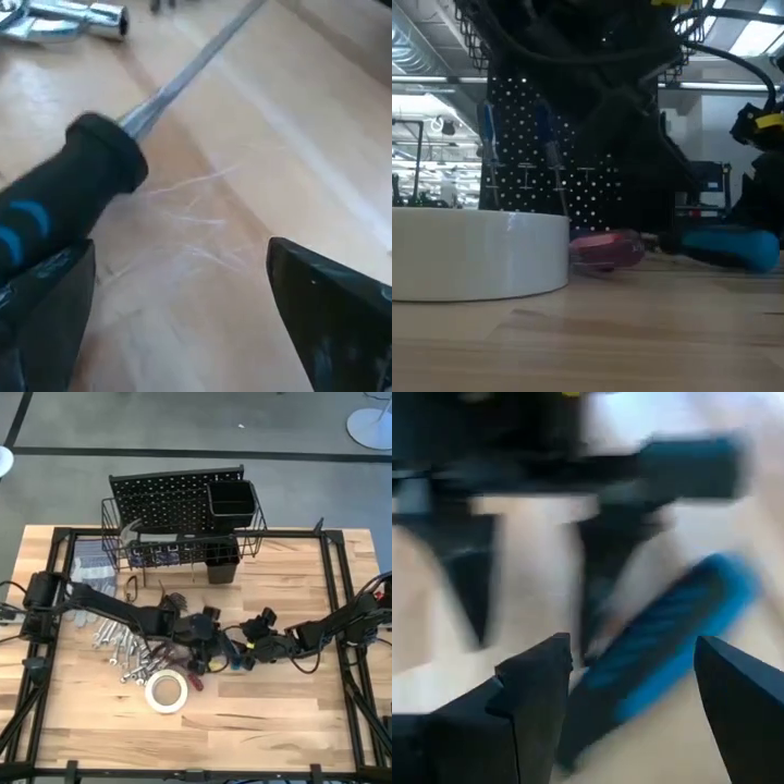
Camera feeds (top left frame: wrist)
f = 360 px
From the wrist camera view, how far is the black-and-blue handle at pixel x=9, y=233 from the fingertips in inches? Leave out the unit.
Answer: 2.0
